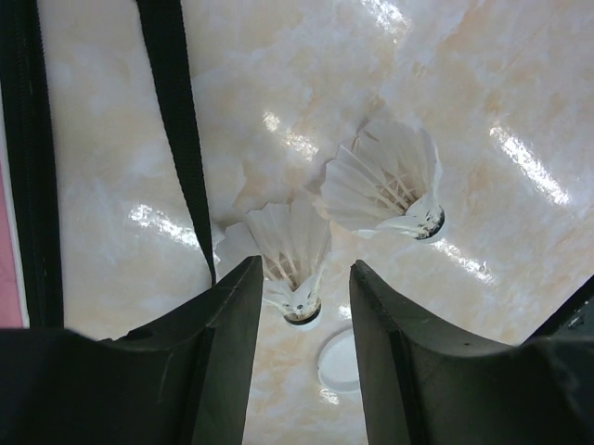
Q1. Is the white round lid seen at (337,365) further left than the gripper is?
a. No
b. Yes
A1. a

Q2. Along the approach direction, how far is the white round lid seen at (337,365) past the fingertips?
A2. 1.8 centimeters

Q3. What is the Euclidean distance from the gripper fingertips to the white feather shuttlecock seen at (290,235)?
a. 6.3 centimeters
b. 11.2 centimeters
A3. a

